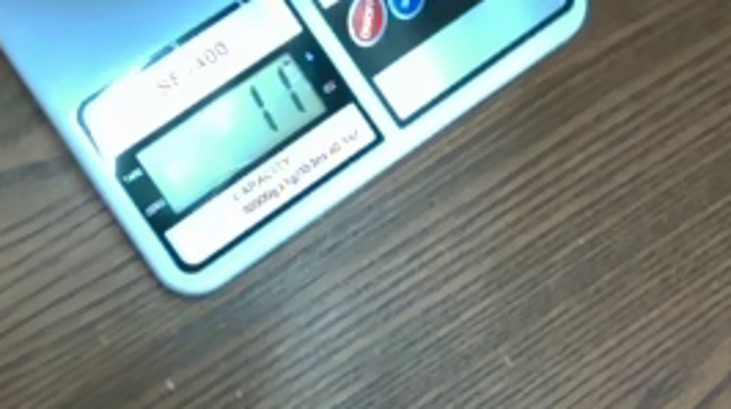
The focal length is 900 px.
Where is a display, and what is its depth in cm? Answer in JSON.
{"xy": [259, 111], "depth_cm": 24.8}
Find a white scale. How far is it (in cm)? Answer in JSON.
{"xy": [248, 45], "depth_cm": 24.8}
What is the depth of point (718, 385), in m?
0.263
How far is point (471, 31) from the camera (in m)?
0.258
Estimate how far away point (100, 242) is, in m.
0.257
